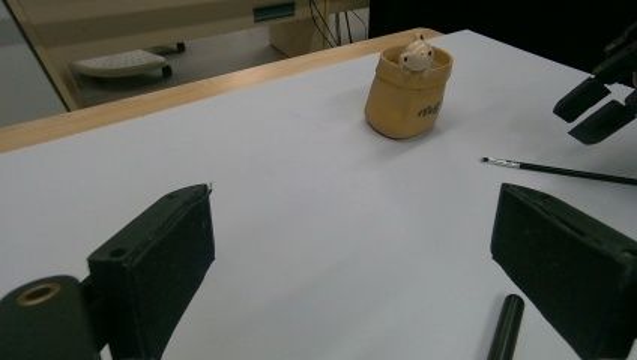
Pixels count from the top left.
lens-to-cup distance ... 12.5 in
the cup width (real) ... 3.0 in
